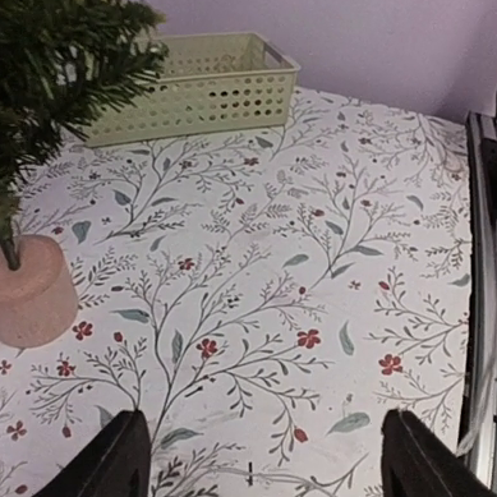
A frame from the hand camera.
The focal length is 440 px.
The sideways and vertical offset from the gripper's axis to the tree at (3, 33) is 9.3 centimeters to the left and 9.0 centimeters up.
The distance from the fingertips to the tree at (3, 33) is 15.1 centimeters.
